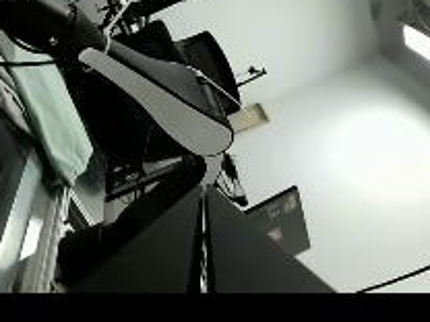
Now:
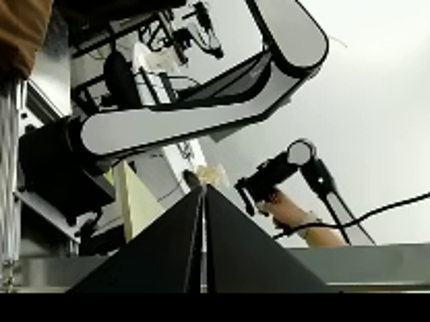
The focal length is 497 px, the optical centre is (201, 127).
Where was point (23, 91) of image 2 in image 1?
[67, 199]
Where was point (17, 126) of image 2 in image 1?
[59, 228]
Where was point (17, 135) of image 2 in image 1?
[59, 233]
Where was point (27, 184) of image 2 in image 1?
[62, 278]
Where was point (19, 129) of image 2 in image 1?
[61, 230]
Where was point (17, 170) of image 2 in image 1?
[56, 262]
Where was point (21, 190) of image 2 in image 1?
[57, 281]
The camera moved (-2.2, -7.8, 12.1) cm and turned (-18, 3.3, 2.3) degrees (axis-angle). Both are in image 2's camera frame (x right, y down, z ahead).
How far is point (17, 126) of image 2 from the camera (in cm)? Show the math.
Same point in image 1: (59, 228)
Lens distortion: small
With the camera's turn undone = (59, 228) rotated by (18, -3.3, -2.3) degrees = (31, 77)
Shift in y = 77 - 126 = -49 px
Pixels from centre = 77 - 127 = -50 px
Depth = (focal length * move down - pixels from centre * move ahead) / shift = (497 * (-7.8) - (-50) * 12.1) / (-49) = (-3876.6 - (-605)) / (-49) = -3271.6 / (-49) = 66.8 cm
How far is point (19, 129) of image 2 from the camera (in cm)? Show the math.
Same point in image 1: (61, 230)
Lens distortion: small
With the camera's turn undone = (61, 230) rotated by (18, -3.3, -2.3) degrees = (33, 79)
Shift in y = 79 - 129 = -50 px
Pixels from centre = 79 - 127 = -48 px
Depth = (focal length * move down - pixels from centre * move ahead) / shift = (497 * (-7.8) - (-48) * 12.1) / (-50) = (-3876.6 - (-580.8)) / (-50) = -3295.8 / (-50) = 65.9 cm
